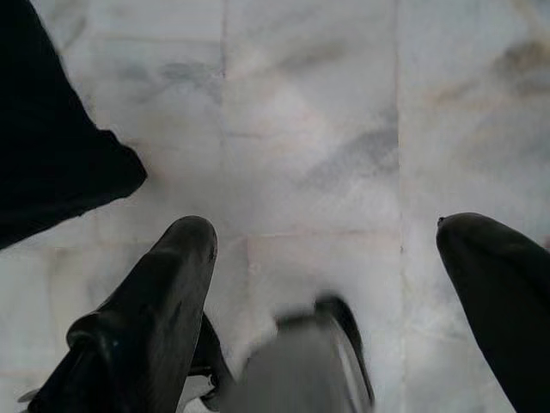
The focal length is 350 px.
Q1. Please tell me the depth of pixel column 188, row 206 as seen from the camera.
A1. 26.9 in.

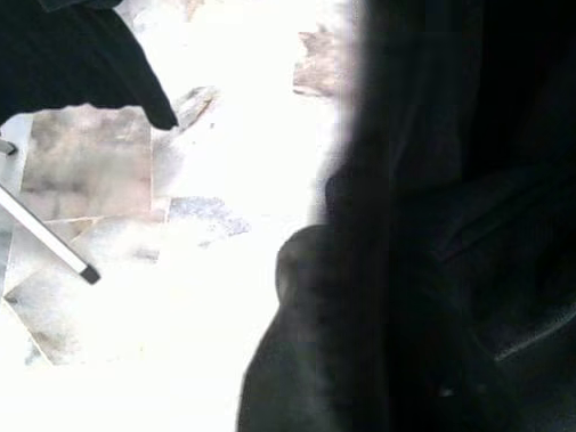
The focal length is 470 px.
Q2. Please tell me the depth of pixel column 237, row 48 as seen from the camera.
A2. 46.8 in.

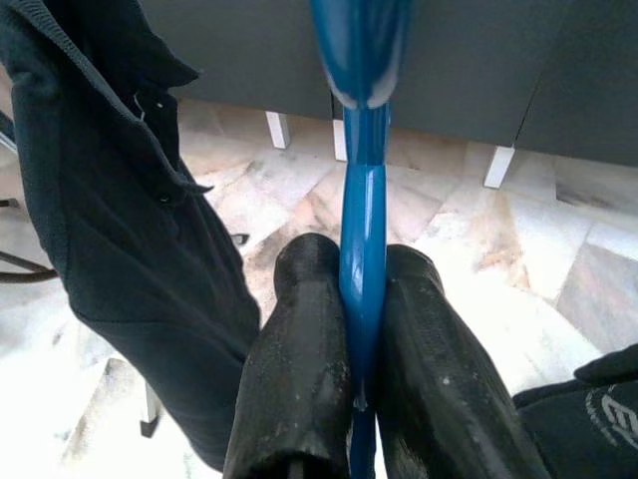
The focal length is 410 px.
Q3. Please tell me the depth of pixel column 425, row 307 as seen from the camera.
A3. 2.7 in.

